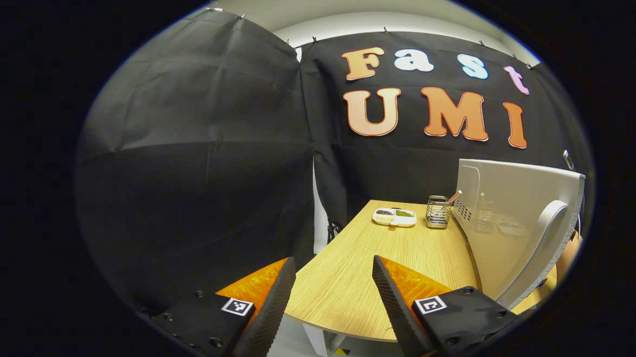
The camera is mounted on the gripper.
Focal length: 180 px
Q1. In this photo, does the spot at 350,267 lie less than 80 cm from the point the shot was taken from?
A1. Yes

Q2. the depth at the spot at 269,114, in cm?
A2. Close to 74.8 cm.

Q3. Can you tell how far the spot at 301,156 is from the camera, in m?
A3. Its depth is about 0.961 m.

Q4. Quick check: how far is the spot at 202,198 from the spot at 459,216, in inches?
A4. They're about 34.2 in apart.

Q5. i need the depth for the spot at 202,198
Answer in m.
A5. Approximately 0.473 m.

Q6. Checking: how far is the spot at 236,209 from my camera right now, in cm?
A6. It's 59.7 cm away.

